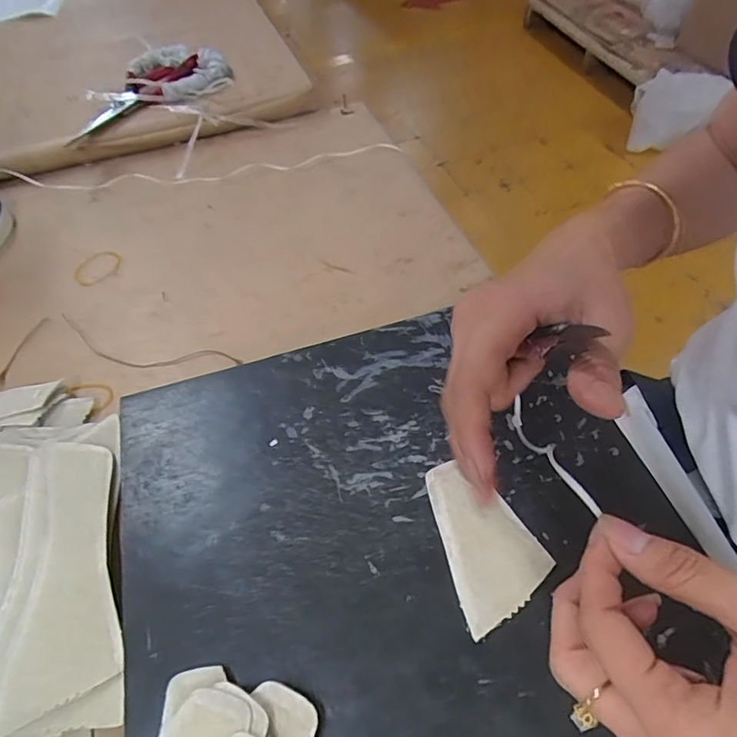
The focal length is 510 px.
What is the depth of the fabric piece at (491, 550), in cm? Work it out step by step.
Edges: (426, 472), (529, 601)
Physical size: about 9.1 cm
Apparent size = sqrt((529 - 426)^2 + (601 - 472)^2) = 165 px
Depth = focal length * physical size / apparent size = 510 * 9.1 / 165 = 28.1 cm
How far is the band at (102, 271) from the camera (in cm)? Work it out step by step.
Edges: (74, 279), (121, 256)
Physical size: about 4.9 cm
Apparent size = sqrt((121 - 74)^2 + (279 - 256)^2) = 52 px
Depth = focal length * physical size / apparent size = 510 * 4.9 / 52 = 48.1 cm
